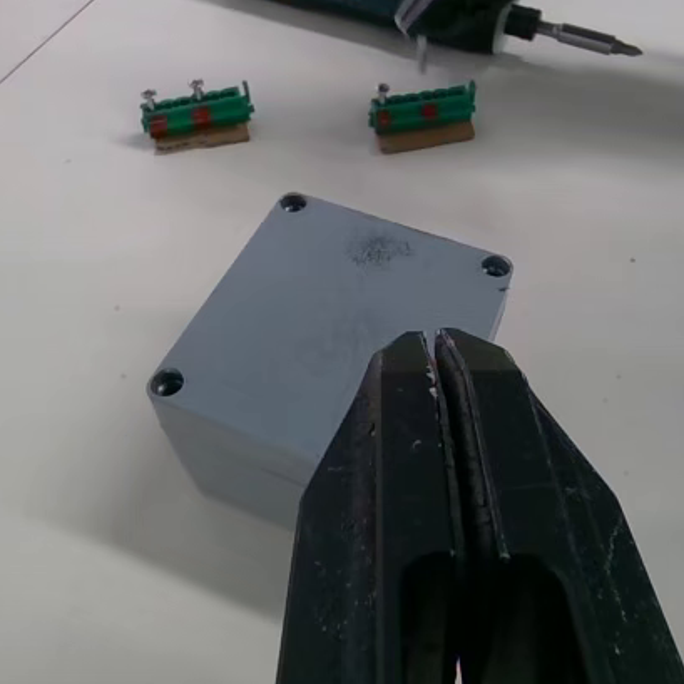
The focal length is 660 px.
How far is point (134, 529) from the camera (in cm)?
19.1
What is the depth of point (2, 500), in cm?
19.6
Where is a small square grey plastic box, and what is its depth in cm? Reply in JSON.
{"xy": [255, 387], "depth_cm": 15.8}
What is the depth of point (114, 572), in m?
0.184
